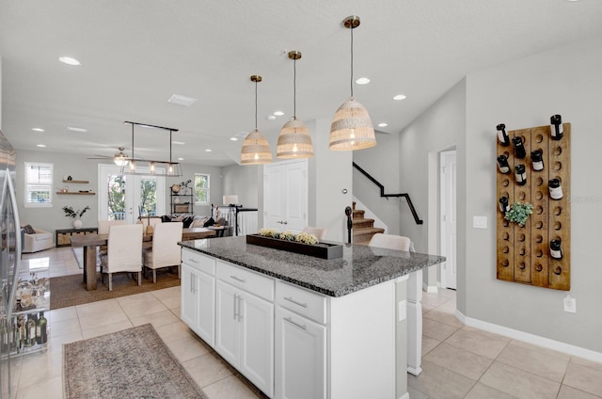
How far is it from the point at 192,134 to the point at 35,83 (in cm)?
281

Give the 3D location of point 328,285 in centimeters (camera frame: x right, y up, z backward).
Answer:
(14, -44, -152)

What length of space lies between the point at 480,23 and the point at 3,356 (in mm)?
3599

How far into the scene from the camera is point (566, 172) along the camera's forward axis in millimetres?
2561

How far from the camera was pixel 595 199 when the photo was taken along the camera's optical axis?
2477 millimetres

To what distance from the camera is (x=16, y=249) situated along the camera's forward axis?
1.94 metres

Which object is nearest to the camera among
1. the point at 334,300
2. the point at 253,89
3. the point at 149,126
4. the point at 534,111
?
the point at 334,300

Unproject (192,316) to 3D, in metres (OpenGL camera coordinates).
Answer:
(-1.03, -1.11, -2.82)

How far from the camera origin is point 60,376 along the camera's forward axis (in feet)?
7.45

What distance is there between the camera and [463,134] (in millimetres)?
3270

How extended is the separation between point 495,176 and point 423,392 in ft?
6.97

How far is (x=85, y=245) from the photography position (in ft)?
13.7

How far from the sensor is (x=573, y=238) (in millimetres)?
2557

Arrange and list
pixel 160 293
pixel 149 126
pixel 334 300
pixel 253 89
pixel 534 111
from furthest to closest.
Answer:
pixel 149 126 → pixel 160 293 → pixel 253 89 → pixel 534 111 → pixel 334 300

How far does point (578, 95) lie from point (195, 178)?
426 inches

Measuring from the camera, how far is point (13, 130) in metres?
5.57

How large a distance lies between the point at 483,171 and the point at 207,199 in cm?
1020

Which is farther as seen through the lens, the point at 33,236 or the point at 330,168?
the point at 33,236

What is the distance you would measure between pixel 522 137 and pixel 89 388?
4111 mm

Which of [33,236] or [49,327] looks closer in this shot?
[49,327]

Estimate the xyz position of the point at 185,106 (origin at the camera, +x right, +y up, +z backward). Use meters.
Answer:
(-1.64, 1.32, -4.24)

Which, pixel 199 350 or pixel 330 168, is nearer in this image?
pixel 199 350

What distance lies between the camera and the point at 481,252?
122 inches
